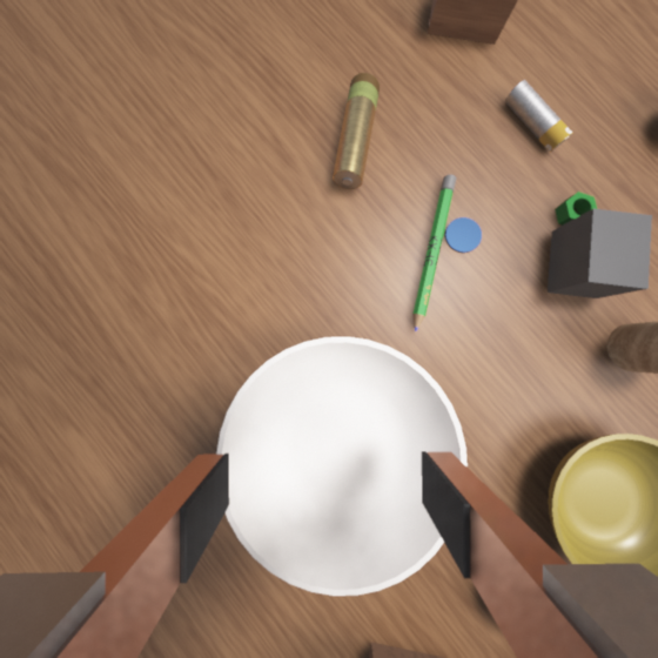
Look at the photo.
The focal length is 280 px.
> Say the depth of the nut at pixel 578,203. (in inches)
7.6
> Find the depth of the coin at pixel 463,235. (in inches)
7.7
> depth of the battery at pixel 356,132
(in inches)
7.2
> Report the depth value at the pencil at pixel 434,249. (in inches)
7.4
